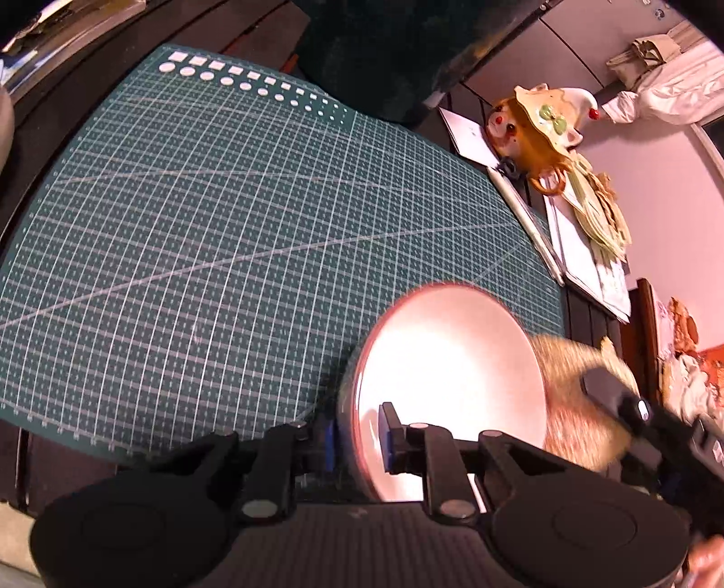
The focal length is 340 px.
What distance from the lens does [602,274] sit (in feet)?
1.33

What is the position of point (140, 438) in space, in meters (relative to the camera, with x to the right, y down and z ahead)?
(-0.099, 0.055, 0.124)

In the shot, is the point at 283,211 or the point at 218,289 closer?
the point at 218,289

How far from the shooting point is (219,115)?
0.19 metres

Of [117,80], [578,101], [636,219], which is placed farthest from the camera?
[636,219]

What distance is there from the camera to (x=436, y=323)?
6.48 inches

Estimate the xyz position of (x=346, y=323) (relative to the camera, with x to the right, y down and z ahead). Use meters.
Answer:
(-0.007, 0.004, 0.194)

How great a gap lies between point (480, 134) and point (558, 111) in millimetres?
106

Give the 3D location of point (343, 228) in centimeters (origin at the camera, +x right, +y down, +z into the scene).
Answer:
(-1.0, -5.6, 21.2)

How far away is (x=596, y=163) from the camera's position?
1.12m

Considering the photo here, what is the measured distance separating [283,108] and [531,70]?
1577 mm

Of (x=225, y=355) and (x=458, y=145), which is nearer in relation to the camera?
(x=225, y=355)

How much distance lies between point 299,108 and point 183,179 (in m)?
0.12

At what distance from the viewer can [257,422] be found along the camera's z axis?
15.4 cm

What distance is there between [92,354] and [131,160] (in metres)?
0.12

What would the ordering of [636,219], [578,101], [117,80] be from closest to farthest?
[117,80] → [578,101] → [636,219]

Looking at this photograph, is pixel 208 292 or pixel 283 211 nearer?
pixel 208 292

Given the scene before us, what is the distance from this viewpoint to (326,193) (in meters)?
0.21

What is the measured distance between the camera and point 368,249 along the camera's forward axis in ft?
0.71

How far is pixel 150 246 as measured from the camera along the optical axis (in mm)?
150

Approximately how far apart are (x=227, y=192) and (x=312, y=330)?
9.5 cm

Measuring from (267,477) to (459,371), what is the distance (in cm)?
12.8

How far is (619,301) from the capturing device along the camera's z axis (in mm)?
404
